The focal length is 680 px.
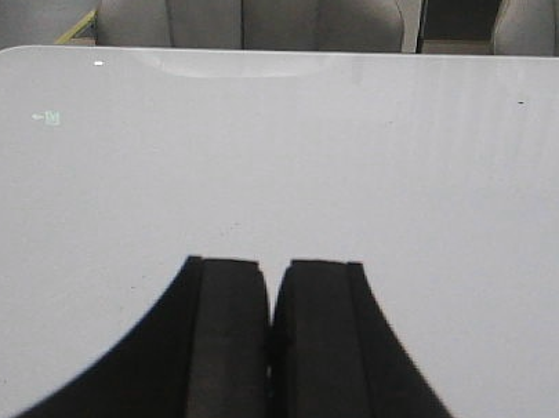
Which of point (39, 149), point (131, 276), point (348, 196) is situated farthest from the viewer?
point (39, 149)

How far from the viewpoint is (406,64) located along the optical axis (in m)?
0.852

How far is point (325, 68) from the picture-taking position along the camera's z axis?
829 mm

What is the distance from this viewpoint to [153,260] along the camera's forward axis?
1.488 ft

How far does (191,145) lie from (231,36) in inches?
22.90

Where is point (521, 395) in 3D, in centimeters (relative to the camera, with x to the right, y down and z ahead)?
(12.2, 9.4, 35.4)

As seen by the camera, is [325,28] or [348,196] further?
[325,28]

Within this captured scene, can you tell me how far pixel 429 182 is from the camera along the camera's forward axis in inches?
22.11

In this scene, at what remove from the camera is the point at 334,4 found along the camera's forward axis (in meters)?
1.092

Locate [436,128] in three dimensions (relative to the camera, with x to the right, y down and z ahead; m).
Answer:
(0.155, -0.079, 0.663)

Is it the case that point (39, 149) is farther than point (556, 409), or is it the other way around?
point (39, 149)

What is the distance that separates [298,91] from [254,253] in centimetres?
33.3

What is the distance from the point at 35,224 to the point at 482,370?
0.317 m

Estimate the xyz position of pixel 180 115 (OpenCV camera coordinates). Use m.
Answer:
(-0.101, -0.095, 0.682)

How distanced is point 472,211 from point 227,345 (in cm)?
45.4

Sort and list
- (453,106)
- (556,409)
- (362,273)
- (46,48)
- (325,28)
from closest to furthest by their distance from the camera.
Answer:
(362,273) → (556,409) → (453,106) → (46,48) → (325,28)

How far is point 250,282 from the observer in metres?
0.108

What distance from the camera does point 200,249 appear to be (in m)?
0.467

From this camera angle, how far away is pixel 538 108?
0.719 metres

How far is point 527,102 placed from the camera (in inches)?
28.94

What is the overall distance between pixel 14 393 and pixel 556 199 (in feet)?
1.353

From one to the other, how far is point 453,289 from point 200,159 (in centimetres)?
25.7

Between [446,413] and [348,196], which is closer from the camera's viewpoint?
[446,413]
